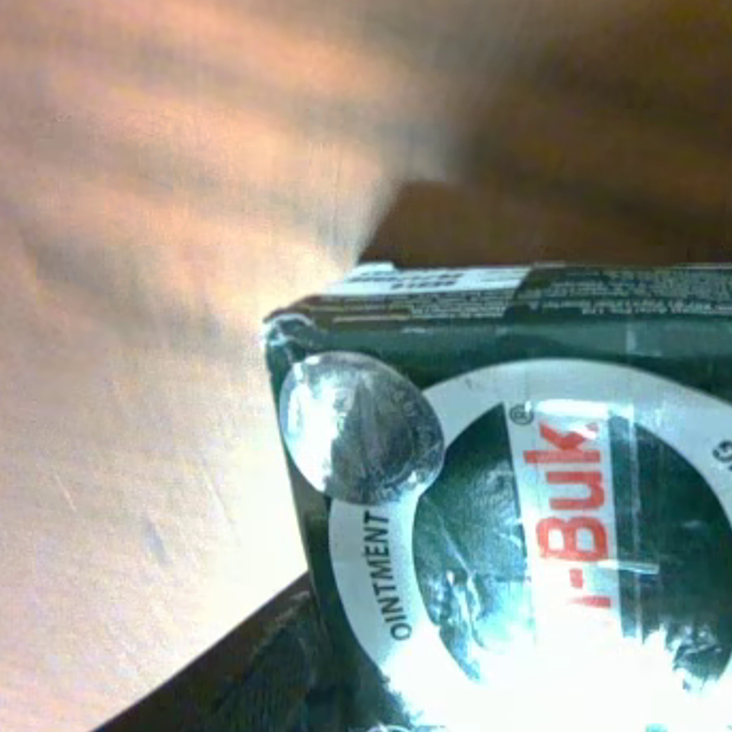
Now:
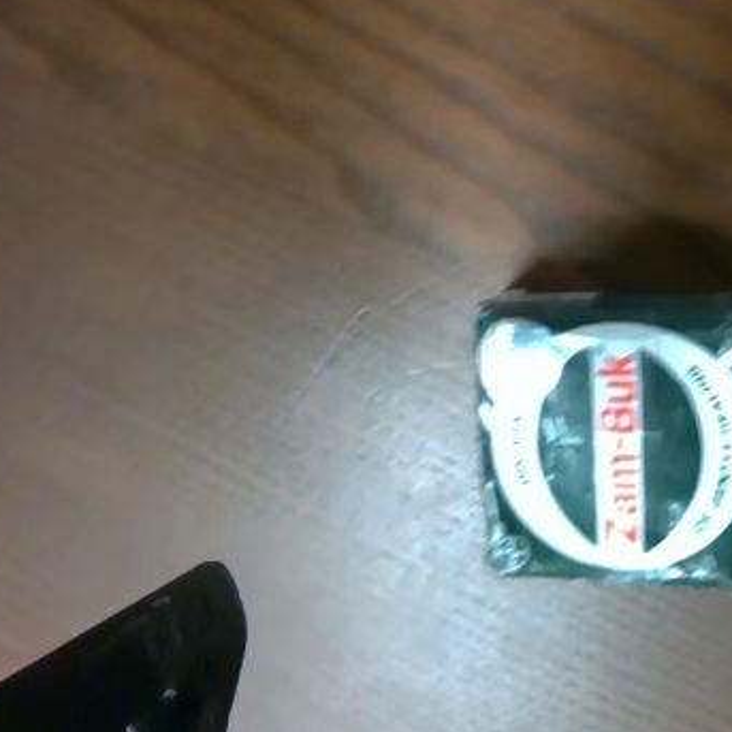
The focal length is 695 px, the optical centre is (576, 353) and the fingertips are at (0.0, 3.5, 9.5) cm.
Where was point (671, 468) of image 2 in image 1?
[679, 619]
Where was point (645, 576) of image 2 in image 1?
out of view
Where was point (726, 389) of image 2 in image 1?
out of view
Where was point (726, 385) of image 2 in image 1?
out of view
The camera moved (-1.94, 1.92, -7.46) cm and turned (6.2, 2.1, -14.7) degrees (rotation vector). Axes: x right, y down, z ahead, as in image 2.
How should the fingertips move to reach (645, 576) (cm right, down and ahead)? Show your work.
Match in image 1: out of view, so can't triangulate
Depth ≈ 15.3 cm
Right of the camera = (x - centre x) · depth / focal length = (645 - 576) · 15.3 / 695 = 1.5 cm
Down from the camera = (y - centre y) · depth / focal length = (576 - 353) · 15.3 / 695 = 4.9 cm
From the fingertips = (right, down, depth) - fingertips = (1.5, 4.9, 15.3) - (0.0, 3.5, 9.5) = (1.5, 1.4, 5.8) cm
Would closing now pinch that exact spot? no
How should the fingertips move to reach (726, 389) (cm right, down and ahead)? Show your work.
Match in image 1: out of view, so can't triangulate
Depth ≈ 14.2 cm
Right of the camera = (x - centre x) · depth / focal length = (726 - 576) · 14.2 / 695 = 3.1 cm
Down from the camera = (y - centre y) · depth / focal length = (389 - 353) · 14.2 / 695 = 0.7 cm
From the fingertips = (right, down, depth) - fingertips = (3.1, 0.7, 14.2) - (0.0, 3.5, 9.5) = (3.1, -2.8, 4.7) cm
Would closing now pinch that exact spot? no
